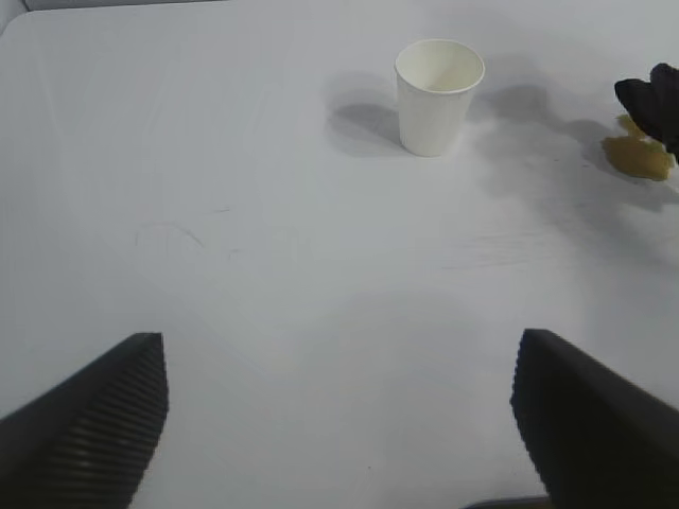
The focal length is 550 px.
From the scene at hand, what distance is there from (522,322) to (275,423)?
0.192 m

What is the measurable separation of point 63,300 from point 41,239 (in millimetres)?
68

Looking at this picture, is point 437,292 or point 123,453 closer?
point 123,453

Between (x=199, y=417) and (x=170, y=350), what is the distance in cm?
5.6

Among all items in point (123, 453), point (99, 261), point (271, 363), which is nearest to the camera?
point (123, 453)

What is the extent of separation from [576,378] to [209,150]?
1.515 ft

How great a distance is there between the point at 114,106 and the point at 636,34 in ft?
1.832

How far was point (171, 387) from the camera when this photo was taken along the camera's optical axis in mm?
382

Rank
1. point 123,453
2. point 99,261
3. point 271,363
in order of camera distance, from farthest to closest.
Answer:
point 99,261 → point 271,363 → point 123,453

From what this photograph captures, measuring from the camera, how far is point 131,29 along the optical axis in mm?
625

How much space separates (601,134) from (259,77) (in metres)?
0.341

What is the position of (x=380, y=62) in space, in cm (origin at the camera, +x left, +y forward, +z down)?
(-3.6, 58.5, -19.0)

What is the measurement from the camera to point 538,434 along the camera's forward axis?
0.113 m

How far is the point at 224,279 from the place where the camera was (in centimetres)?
43.2

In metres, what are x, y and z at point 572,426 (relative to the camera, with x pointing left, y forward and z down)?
(-0.041, 0.099, 0.033)

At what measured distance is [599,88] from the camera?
55.4 cm

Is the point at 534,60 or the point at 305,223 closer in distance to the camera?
the point at 305,223

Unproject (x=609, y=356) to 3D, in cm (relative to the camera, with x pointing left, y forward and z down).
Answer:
(-18.6, 39.0, 8.2)

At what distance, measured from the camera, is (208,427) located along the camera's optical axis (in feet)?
1.200

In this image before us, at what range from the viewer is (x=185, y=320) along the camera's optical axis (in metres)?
0.411

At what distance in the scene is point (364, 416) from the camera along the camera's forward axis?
14.50 inches

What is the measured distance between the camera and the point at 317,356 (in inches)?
15.47

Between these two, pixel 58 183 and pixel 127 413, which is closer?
pixel 127 413
